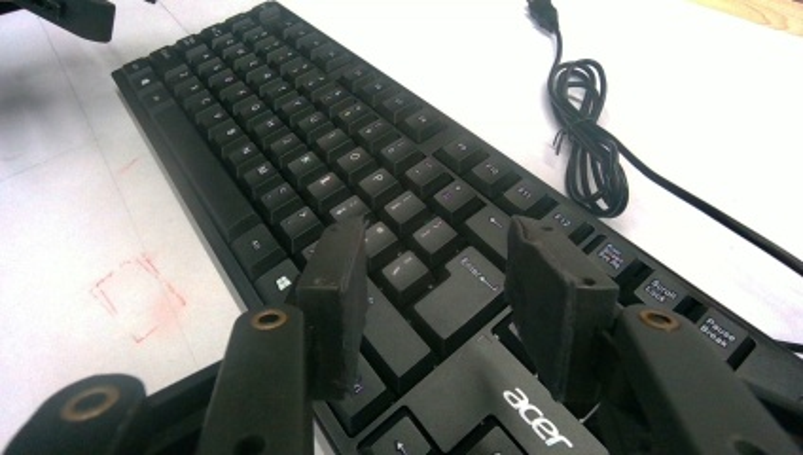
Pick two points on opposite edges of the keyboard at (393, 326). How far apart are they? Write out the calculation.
Real span ~ 12.9 cm
Edges: (322, 429), (509, 160)
Span in pixels = sqrt((509 - 322)**2 + (429 - 160)**2) = 328 px
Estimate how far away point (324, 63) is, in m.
0.245
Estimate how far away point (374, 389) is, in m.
0.130
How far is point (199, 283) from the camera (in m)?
0.183
